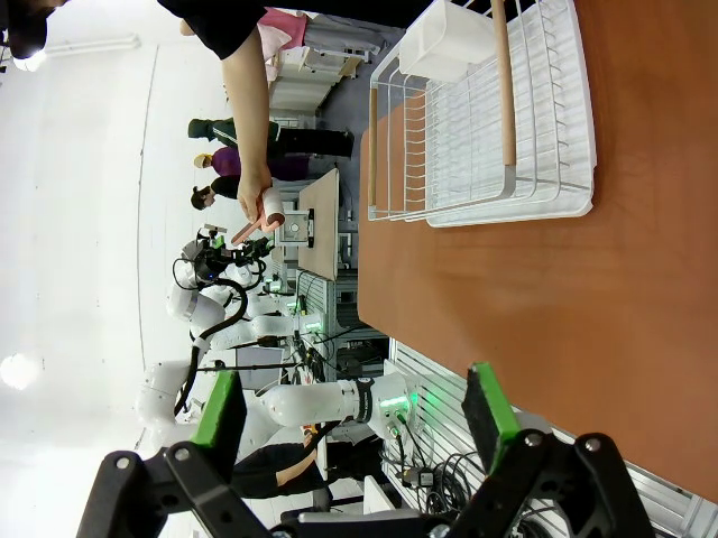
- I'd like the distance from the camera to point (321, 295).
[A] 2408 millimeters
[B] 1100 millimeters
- A
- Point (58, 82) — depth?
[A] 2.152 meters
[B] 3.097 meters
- B
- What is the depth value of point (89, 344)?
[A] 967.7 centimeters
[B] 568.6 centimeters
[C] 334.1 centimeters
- C
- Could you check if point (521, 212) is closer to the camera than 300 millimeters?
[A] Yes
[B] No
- B
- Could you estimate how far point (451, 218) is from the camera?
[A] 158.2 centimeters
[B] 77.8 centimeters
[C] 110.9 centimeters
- B
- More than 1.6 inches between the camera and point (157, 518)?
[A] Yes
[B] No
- A
